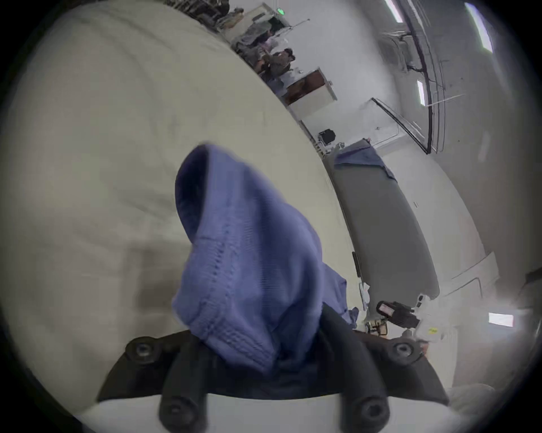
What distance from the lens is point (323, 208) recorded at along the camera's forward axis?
670 mm

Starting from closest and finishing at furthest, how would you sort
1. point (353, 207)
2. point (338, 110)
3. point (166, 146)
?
point (166, 146)
point (353, 207)
point (338, 110)

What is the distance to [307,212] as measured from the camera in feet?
1.515

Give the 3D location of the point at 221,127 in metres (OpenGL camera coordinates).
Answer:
(-0.089, 0.162, -0.252)

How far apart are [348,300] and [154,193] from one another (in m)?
0.672

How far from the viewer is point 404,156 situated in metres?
5.640

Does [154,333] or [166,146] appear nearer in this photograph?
[154,333]

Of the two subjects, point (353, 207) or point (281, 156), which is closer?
point (281, 156)

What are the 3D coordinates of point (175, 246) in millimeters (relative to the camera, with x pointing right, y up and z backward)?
(-85, -26, -125)

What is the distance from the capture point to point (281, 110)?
2.815 feet

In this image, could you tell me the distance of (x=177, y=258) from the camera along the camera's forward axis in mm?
123

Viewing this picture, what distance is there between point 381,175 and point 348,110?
729.0 cm

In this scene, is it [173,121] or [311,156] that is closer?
[173,121]

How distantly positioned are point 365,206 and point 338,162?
0.502 m

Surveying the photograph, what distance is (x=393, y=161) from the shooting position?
601.7 cm

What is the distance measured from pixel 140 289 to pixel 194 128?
211mm

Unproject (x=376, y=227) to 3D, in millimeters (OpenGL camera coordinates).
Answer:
(720, -75, -955)

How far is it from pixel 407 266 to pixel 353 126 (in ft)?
27.368

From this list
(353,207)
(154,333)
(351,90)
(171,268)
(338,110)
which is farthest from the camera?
(338,110)

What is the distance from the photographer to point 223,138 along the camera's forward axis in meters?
0.247

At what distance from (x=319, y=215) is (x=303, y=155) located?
0.361 meters

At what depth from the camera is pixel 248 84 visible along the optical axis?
0.537 m

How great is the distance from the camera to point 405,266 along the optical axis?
733 millimetres
